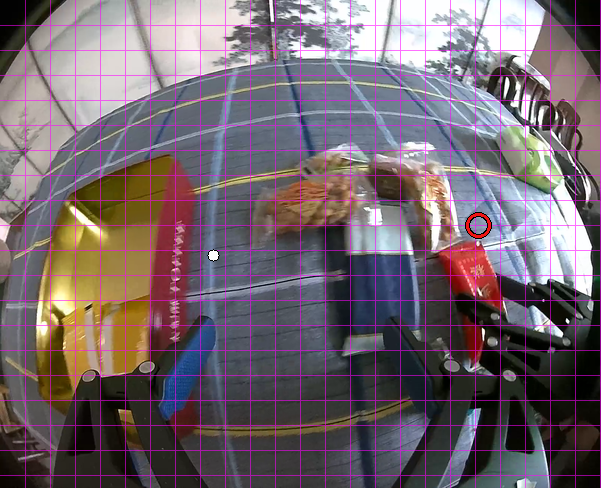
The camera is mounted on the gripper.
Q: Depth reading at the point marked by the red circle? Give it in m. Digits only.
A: 0.194
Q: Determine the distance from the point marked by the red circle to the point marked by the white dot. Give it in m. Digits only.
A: 0.268
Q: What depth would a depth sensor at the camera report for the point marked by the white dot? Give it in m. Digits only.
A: 0.184
